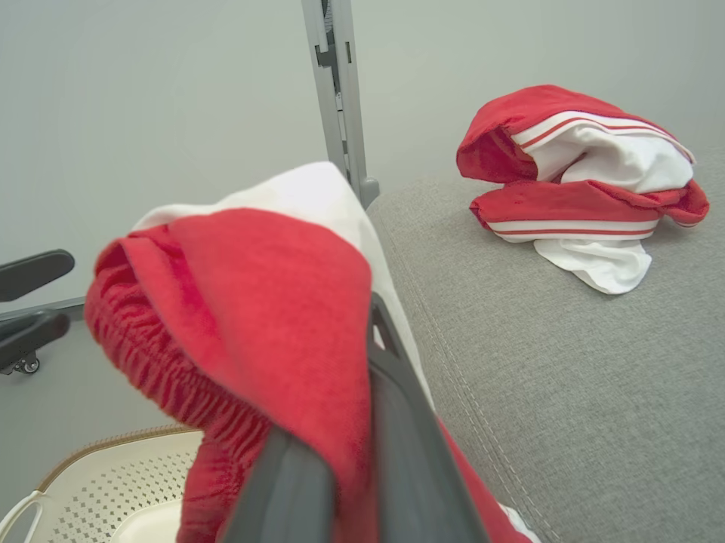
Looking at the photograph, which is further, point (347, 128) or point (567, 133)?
point (347, 128)

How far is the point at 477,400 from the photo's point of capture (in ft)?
0.829

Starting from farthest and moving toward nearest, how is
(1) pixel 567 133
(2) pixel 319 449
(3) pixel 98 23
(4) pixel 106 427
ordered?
(4) pixel 106 427 → (3) pixel 98 23 → (1) pixel 567 133 → (2) pixel 319 449

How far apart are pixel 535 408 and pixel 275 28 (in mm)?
695

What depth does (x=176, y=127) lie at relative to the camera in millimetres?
679

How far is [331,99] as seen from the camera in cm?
71.1

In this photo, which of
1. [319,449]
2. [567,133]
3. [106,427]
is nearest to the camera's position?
[319,449]

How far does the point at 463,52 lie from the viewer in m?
0.705

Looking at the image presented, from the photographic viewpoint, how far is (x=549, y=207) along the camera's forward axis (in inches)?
11.73

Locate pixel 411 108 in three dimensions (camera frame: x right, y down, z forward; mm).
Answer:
(98, -326, 745)

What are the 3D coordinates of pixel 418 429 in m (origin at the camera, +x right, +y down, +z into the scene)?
(0.010, 0.027, 0.064)

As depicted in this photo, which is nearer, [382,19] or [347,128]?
[382,19]

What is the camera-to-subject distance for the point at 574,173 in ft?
0.956

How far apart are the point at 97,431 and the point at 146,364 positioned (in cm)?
74.3

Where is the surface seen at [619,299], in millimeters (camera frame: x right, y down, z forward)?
(180, 19, 267)

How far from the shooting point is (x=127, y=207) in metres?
0.742

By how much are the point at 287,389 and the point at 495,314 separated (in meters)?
0.248

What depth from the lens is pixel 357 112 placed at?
73.1cm

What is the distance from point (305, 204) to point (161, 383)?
0.187ft

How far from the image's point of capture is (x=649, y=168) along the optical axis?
26.9 cm

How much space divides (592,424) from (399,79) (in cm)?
67.8

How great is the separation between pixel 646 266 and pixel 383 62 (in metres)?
0.592

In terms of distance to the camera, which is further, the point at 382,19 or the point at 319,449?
the point at 382,19
